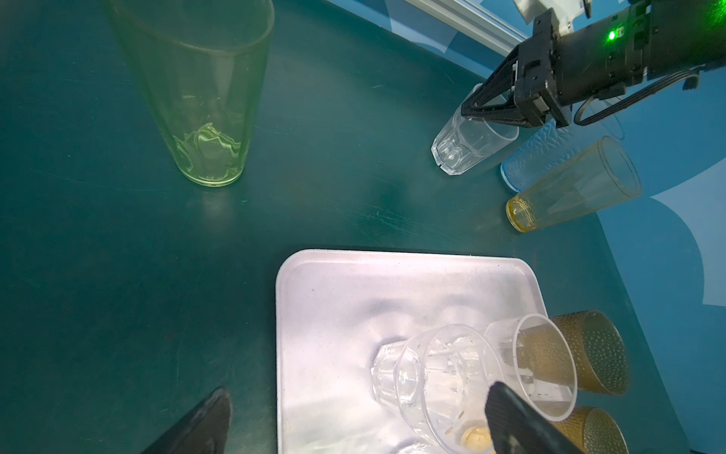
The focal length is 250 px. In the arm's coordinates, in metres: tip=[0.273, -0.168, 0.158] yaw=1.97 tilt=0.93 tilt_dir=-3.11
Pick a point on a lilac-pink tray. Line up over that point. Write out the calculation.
Lilac-pink tray: pixel (334, 295)
Where the gripper would land: (284, 367)
Offset right in the image ≈ 0.042 m
Offset up in the image ≈ 0.059 m
Image right, in the arm's axes = (cos(yaw), sin(yaw)) = (cos(1.97), sin(1.97)) = (-0.389, 0.921)
Image up, in the arm's axes = (-sin(yaw), cos(yaw)) = (-0.921, -0.389)
Move = offset right · image right + offset up · image up = 0.042 · (-0.389, 0.921) + 0.059 · (-0.921, -0.389) = (-0.071, 0.016) m
Goal = tip + move = (0.273, -0.168) + (-0.071, 0.016) = (0.202, -0.152) m
Distance to move = √((-0.071)² + 0.016²) = 0.073 m
Lined up before moving (within 0.02 m)? 0.073 ≥ 0.02, so no
